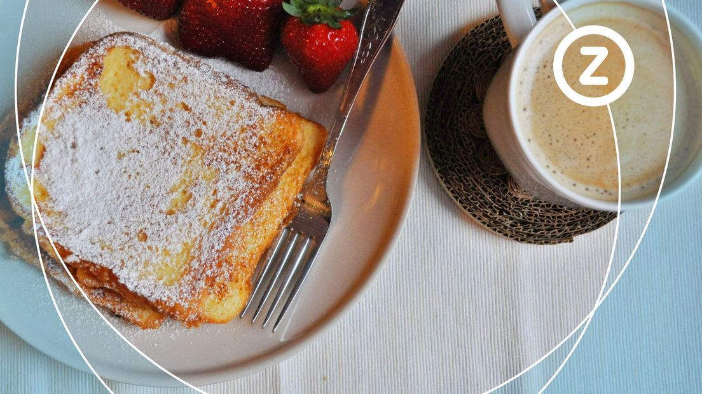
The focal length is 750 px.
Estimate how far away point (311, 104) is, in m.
0.327
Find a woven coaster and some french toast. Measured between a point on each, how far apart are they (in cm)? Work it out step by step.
Woven coaster: pixel (479, 155), depth ≈ 32.5 cm
French toast: pixel (160, 178), depth ≈ 30.4 cm
Gap in the image plane ≈ 13.4 cm
Depth gap = 32.5 − 30.4 = 2.1 cm
Distance = √(gap in the image plane² + depth gap²) = √(13.4² + 2.1²) = 13.6 cm
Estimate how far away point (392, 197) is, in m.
0.321
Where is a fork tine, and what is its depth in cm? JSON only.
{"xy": [298, 283], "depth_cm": 31.7}
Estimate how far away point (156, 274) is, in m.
0.304
